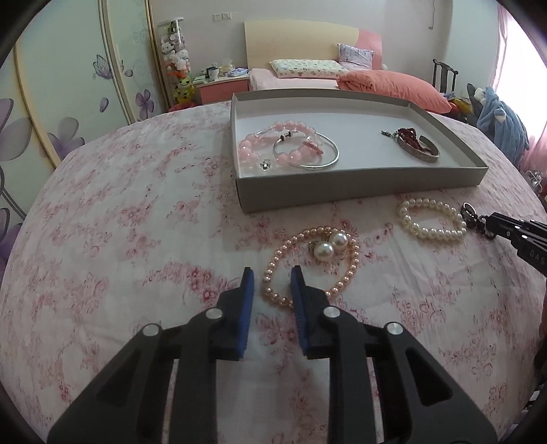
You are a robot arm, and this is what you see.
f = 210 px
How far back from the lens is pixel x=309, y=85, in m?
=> 1.321
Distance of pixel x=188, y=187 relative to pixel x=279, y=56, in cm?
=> 216.2
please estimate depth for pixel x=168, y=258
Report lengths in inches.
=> 5.5
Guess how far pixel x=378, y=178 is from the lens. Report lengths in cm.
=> 15.4
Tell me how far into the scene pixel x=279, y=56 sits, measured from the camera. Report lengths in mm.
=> 1608
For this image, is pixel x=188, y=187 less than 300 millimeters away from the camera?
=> yes
